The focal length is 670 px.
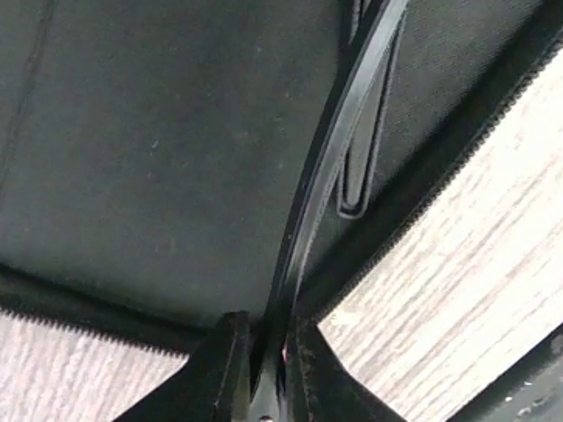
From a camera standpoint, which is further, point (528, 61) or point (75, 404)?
point (75, 404)

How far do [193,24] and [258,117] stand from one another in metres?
0.025

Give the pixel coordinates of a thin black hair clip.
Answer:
[349,114]

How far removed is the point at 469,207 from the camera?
6.27 inches

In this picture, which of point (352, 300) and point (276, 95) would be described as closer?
point (276, 95)

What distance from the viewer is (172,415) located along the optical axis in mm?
84

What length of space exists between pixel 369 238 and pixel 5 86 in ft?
0.297

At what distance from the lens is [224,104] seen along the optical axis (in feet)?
0.464

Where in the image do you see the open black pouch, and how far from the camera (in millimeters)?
(6,69), 140 millimeters

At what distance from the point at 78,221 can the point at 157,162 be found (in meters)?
0.030

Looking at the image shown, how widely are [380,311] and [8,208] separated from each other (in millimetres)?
101

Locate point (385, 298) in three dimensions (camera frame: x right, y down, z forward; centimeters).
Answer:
(2.8, 2.4, 18.1)

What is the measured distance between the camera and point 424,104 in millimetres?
140

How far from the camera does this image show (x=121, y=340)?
19.7 centimetres

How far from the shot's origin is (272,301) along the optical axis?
142 mm

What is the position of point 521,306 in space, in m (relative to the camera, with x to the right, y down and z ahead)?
(0.065, 0.026, 0.180)

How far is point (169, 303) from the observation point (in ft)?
0.610

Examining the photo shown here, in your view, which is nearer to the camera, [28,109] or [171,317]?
[28,109]

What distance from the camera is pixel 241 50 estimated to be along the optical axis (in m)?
0.132
